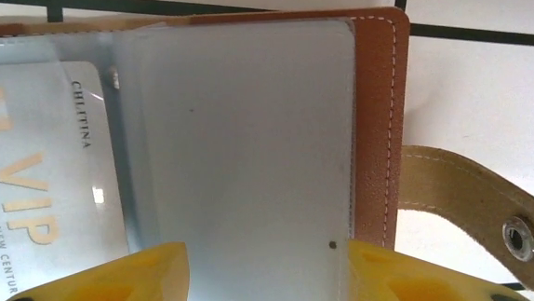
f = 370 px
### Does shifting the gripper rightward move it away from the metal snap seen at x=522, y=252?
nope

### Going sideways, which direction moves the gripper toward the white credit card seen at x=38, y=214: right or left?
left

